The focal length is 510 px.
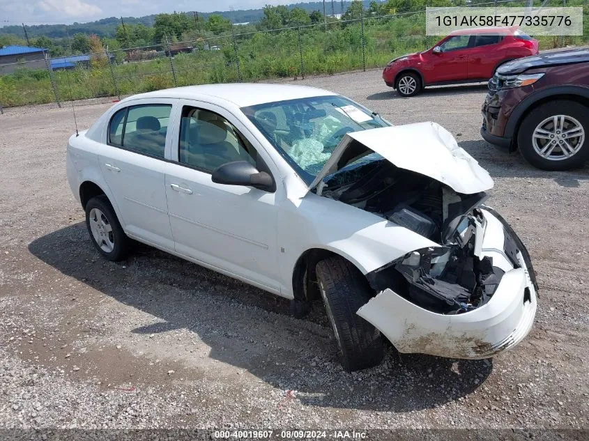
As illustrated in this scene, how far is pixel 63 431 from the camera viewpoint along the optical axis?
3062 mm

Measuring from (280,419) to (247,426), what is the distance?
0.65 feet

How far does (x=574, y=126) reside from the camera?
6727 mm

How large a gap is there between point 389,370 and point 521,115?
4996mm

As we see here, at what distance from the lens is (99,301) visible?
183 inches

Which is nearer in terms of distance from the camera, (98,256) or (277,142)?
(277,142)

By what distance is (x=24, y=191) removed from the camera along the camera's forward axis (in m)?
8.54

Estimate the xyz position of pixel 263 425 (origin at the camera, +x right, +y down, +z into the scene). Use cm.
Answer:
(-18, 119, 298)

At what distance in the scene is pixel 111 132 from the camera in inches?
202

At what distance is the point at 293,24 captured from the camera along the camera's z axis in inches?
1809

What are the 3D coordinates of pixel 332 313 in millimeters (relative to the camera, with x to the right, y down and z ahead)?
(235, 583, 3203)

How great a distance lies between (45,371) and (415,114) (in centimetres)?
968

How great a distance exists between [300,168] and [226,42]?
20.6 m

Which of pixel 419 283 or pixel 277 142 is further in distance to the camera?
pixel 277 142

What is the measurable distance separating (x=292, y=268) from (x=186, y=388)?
105 centimetres

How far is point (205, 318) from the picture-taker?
4156mm

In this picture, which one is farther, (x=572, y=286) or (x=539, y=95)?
(x=539, y=95)

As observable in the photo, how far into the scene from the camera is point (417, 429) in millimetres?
2863

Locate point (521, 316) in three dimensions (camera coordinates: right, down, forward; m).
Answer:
(1.29, 0.55, 2.93)

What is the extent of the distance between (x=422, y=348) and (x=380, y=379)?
45cm

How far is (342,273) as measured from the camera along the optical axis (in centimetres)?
322

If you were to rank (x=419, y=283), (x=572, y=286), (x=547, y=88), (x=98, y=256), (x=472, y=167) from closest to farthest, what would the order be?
1. (x=419, y=283)
2. (x=472, y=167)
3. (x=572, y=286)
4. (x=98, y=256)
5. (x=547, y=88)

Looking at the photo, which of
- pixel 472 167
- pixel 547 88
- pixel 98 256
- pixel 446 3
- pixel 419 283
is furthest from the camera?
pixel 446 3
